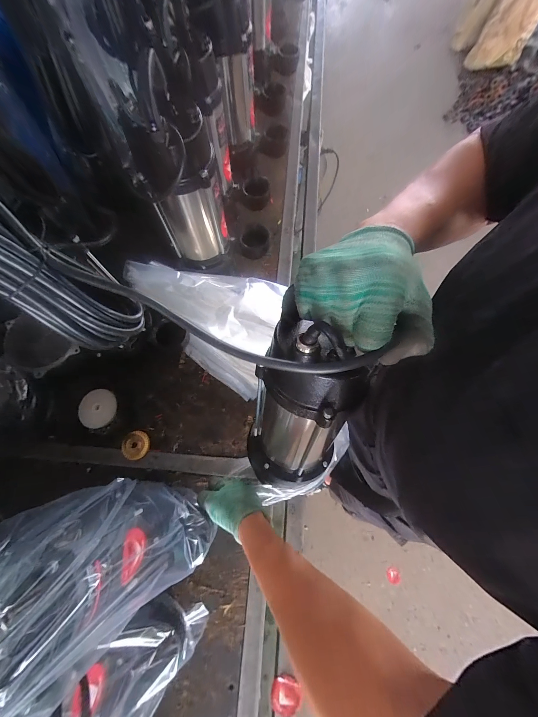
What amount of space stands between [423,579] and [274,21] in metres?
2.332

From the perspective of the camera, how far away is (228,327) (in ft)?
1.804

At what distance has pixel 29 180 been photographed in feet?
1.077

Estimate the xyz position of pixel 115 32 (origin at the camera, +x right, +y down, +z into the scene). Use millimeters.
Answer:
(-267, -568, 441)

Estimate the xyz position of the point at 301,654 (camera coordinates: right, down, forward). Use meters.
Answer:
(0.028, 0.256, 0.219)

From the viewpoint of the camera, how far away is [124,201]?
0.696 metres

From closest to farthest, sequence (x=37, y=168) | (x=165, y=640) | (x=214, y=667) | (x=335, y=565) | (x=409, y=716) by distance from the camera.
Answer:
(x=409, y=716), (x=37, y=168), (x=165, y=640), (x=214, y=667), (x=335, y=565)

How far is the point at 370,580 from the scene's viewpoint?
1.173m

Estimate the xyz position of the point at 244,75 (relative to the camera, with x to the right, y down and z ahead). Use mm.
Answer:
(-56, -660, 591)

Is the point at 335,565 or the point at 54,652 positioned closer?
the point at 54,652

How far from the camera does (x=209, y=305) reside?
1.881 feet

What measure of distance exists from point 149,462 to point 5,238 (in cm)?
47.6

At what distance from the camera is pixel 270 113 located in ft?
2.836

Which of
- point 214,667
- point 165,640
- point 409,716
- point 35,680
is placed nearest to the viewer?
point 409,716

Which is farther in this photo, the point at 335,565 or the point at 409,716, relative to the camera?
the point at 335,565

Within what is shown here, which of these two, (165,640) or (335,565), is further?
(335,565)

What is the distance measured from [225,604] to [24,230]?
636 mm

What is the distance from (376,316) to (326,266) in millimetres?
55

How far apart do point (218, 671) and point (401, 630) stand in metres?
1.109

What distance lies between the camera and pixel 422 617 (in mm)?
1133

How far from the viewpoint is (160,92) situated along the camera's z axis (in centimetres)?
35.7

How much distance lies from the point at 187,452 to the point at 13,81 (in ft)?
2.245

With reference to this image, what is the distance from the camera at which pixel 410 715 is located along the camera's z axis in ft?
0.585
